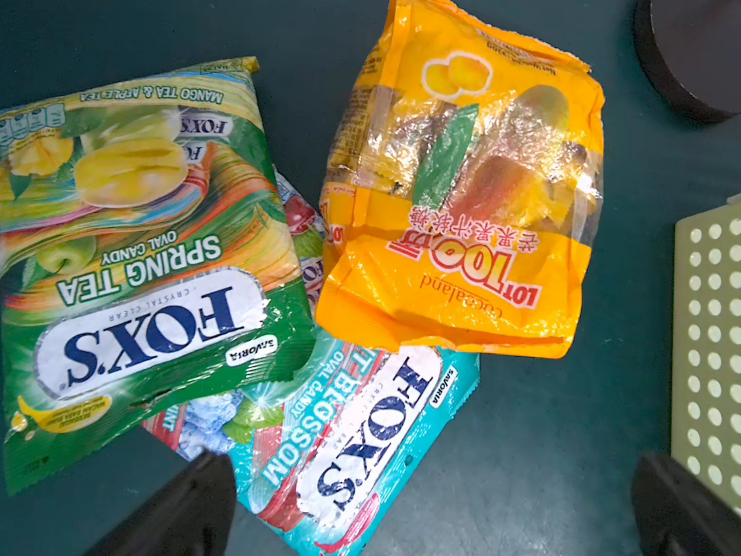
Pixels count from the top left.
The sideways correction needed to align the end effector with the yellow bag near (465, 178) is 16 mm right.
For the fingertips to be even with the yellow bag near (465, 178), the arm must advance 148 mm.
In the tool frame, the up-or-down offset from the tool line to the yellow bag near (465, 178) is 14 mm up.
